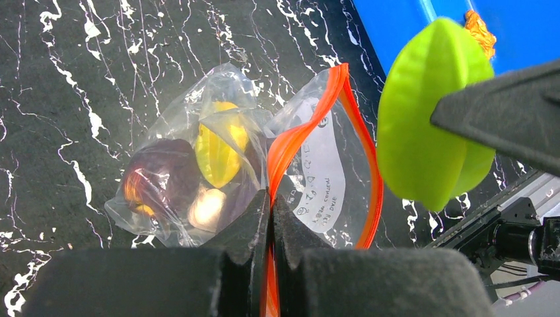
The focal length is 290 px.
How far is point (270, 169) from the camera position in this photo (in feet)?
0.449

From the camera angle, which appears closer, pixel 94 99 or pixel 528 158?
pixel 528 158

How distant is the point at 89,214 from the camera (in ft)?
0.997

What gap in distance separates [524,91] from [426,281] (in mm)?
110

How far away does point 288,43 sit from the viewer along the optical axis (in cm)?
39.7

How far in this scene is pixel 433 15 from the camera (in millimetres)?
322

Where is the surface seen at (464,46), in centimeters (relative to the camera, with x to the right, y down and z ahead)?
(8.0, -4.8, 11.8)

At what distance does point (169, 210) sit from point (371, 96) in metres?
0.325

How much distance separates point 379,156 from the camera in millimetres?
160

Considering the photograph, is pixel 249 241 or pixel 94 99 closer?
pixel 249 241

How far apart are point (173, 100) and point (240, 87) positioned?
0.084m

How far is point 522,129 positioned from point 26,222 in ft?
1.297

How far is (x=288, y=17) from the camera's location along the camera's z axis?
40.1cm

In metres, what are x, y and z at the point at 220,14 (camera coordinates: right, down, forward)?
(-0.071, -0.192, 0.371)

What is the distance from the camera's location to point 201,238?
1.009ft

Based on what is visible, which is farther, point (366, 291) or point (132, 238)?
point (132, 238)

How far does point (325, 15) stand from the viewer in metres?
0.420

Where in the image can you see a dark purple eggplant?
(162, 175)
